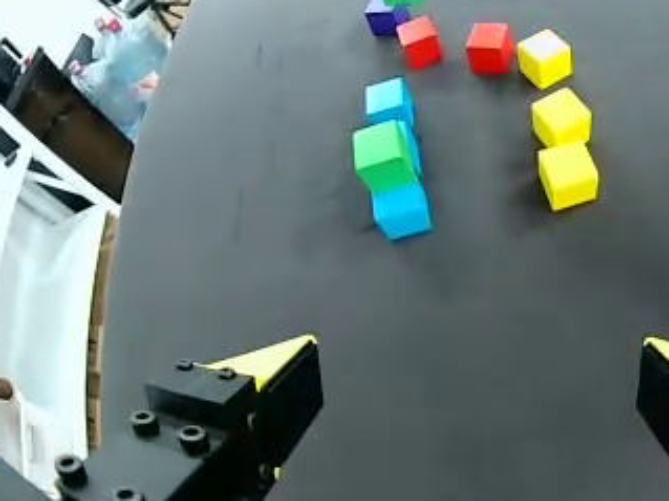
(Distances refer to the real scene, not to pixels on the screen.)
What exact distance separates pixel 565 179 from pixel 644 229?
64 mm

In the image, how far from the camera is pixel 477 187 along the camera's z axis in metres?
0.289

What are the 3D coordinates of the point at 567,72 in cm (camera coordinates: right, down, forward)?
(17.3, -13.6, 28.3)

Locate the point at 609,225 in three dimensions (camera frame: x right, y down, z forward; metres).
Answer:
(0.169, -0.012, 0.236)

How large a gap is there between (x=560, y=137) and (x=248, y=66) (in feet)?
1.181

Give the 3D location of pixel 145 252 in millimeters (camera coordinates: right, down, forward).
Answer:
(-192, 8, 417)

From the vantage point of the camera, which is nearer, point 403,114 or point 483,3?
point 403,114

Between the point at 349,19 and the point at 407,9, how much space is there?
0.067 meters

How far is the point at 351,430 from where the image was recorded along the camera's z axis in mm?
265

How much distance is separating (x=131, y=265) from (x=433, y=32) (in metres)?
0.363

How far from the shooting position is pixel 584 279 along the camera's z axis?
23.3 cm

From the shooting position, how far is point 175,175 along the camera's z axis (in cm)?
44.3

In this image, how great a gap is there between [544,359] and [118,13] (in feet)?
7.829

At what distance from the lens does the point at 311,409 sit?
0.407 feet

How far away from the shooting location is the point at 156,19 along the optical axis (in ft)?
6.515

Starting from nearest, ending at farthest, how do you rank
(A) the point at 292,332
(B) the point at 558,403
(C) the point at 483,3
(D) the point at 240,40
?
(B) the point at 558,403, (A) the point at 292,332, (C) the point at 483,3, (D) the point at 240,40

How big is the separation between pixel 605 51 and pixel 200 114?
16.44 inches

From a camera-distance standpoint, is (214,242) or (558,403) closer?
(558,403)

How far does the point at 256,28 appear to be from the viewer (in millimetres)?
504

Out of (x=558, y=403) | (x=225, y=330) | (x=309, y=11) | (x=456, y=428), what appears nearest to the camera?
(x=558, y=403)

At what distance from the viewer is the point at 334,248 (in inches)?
12.63

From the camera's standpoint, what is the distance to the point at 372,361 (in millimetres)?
276

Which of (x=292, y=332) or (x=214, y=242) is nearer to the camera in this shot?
(x=292, y=332)
